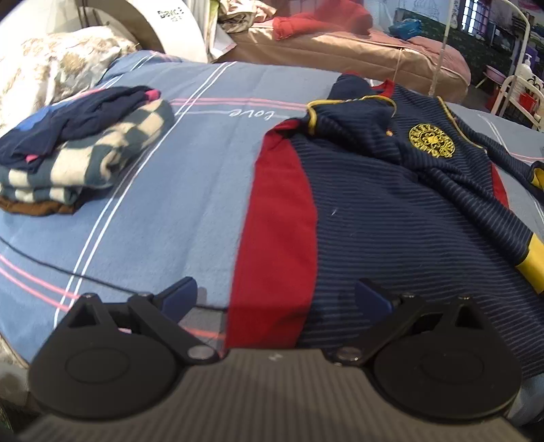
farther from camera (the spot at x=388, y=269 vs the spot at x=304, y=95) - The spot at x=304, y=95.
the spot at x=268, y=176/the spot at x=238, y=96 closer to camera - The spot at x=268, y=176.
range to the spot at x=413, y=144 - 0.317 metres.
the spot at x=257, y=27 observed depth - 0.934 metres.
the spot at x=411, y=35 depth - 1.068 metres.
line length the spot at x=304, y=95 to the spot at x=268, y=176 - 0.214 metres.
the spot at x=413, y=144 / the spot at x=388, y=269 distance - 0.221 metres.
